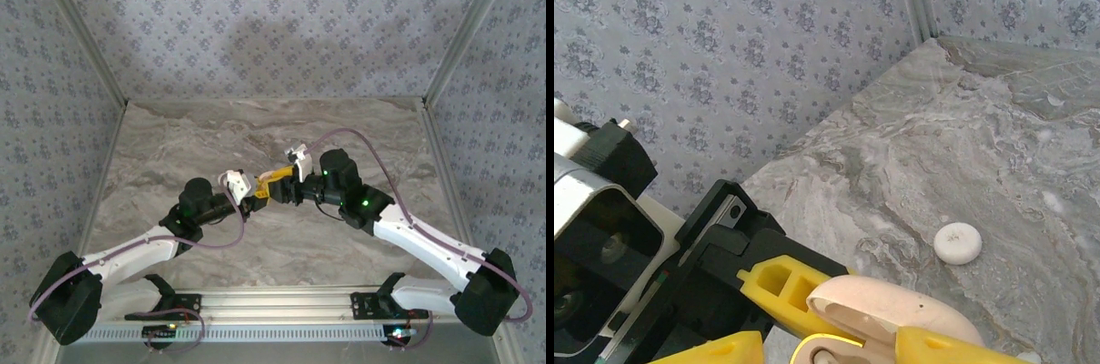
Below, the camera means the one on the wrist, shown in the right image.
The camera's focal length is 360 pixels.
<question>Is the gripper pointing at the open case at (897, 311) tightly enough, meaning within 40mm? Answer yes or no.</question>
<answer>yes</answer>
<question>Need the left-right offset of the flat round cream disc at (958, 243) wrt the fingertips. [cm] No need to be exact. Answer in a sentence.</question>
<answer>The horizontal offset in the image from the tool tip to the flat round cream disc at (958, 243) is 14cm to the right.</answer>
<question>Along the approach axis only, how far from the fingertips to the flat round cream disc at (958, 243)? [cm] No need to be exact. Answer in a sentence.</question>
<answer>Projected onto the approach axis, the distance from the fingertips to the flat round cream disc at (958, 243) comes to 26cm.</answer>
